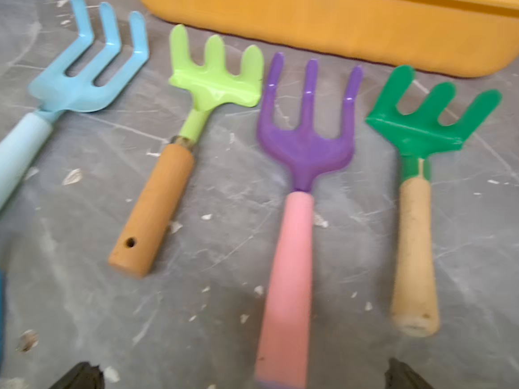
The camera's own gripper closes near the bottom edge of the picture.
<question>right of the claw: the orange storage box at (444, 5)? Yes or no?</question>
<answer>yes</answer>
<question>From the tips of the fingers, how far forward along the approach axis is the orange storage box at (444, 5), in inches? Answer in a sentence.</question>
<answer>Looking down the gripper's axis, the fingertips are behind the orange storage box at (444, 5) by 7.0 inches.</answer>
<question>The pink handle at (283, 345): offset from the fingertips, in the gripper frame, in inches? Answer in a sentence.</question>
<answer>In the end effector's own frame, reaching the pink handle at (283, 345) takes a move of 1.0 inches right, 1.5 inches down and 1.8 inches forward.</answer>
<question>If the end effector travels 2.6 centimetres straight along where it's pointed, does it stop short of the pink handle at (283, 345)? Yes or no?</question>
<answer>yes</answer>
